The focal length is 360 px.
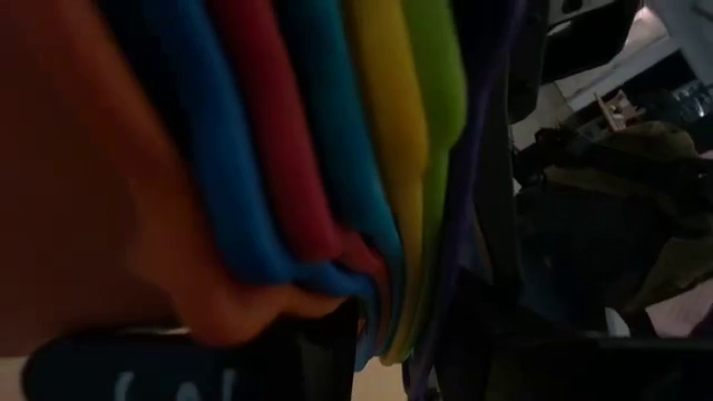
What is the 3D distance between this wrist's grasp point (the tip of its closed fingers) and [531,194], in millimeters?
1417

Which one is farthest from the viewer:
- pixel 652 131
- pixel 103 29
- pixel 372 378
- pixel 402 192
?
pixel 652 131

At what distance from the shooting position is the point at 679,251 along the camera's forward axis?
1.123 m

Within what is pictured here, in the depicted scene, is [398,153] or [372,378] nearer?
[398,153]

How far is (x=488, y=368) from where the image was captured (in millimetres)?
60

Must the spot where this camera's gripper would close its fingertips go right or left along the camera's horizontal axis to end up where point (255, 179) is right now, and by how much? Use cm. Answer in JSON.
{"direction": "left", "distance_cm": 2.5}

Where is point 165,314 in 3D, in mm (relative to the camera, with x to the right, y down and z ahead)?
(-31, 18, 58)

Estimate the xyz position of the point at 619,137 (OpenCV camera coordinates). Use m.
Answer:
(0.810, -0.208, 1.109)

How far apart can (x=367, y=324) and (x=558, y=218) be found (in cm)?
145.2

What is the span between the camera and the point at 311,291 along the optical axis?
0.211 feet

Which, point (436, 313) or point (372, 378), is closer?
point (436, 313)

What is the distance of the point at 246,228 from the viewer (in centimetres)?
5.3

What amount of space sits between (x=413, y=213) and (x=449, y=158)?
0.040ft

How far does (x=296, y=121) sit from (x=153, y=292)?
35 millimetres

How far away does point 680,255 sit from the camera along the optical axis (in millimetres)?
1125

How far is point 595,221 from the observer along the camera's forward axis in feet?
4.079

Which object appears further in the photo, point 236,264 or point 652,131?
point 652,131

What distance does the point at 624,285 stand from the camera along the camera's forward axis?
4.042ft

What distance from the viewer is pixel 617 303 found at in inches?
49.32

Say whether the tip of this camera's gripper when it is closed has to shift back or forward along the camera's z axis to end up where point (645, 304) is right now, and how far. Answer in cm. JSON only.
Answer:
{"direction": "forward", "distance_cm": 112.8}

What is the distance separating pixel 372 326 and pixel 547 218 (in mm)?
1460

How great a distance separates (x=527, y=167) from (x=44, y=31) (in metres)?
0.880

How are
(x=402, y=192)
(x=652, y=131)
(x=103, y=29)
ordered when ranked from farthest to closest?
1. (x=652, y=131)
2. (x=402, y=192)
3. (x=103, y=29)

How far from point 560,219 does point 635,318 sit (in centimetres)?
45.2

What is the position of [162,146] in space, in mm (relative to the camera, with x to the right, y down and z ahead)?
(-27, -8, 49)

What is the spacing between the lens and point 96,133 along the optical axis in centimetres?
4.6

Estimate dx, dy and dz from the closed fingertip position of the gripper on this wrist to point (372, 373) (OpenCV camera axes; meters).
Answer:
(0.002, 0.137, 0.221)
